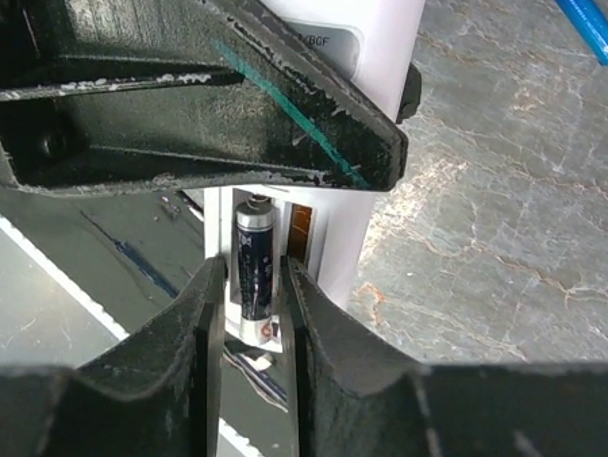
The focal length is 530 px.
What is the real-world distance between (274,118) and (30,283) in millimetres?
344

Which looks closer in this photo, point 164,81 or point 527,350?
point 164,81

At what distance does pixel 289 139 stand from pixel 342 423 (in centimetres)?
5.6

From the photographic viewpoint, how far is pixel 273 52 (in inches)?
3.55

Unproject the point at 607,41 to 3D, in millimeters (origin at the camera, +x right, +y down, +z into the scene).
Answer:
(121, -75, 217)

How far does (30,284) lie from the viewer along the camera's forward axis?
14.83 inches

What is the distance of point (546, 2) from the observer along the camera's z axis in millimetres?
225

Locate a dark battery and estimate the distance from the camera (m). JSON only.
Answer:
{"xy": [257, 235], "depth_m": 0.133}

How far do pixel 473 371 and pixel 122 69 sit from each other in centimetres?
8.6

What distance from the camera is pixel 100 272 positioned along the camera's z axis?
0.353 meters

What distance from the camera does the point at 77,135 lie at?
0.374 ft

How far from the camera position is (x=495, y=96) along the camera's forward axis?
246 millimetres

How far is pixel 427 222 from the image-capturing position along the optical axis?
280mm

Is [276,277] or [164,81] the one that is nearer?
[164,81]

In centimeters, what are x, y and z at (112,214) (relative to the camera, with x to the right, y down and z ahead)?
(-12.3, -0.9, 32.9)

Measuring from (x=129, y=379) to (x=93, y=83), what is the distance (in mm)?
57

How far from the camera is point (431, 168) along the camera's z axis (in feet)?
0.878

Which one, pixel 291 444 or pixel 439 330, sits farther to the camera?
pixel 291 444
